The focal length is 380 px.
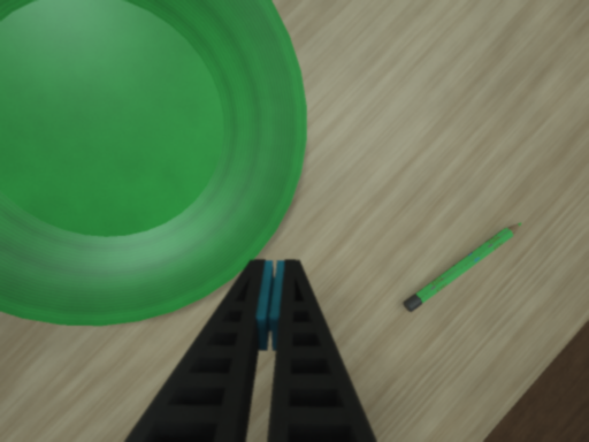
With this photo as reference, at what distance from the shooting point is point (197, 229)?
0.244 m

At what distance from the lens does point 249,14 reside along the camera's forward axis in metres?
0.222

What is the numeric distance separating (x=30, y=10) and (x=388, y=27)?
0.215m

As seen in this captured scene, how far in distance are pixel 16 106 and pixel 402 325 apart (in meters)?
0.302

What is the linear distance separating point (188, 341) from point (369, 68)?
8.97 inches

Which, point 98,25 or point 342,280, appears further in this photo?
point 342,280

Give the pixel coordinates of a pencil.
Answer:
[459,268]

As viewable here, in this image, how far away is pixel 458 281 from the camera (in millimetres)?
323

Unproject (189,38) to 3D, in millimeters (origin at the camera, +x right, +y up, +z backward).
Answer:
(-62, 108, -226)

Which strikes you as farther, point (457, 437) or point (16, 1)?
point (457, 437)

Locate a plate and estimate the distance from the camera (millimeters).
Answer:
(140,152), 230 millimeters

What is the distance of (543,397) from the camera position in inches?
61.95

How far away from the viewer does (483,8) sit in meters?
0.282

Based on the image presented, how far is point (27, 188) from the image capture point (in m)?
0.217

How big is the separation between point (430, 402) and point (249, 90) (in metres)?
0.302

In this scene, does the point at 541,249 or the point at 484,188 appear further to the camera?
the point at 541,249

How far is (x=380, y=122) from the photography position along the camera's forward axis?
0.904 ft

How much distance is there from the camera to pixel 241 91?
23.6 centimetres

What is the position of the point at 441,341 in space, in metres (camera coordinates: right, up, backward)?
(0.127, -0.104, -0.329)
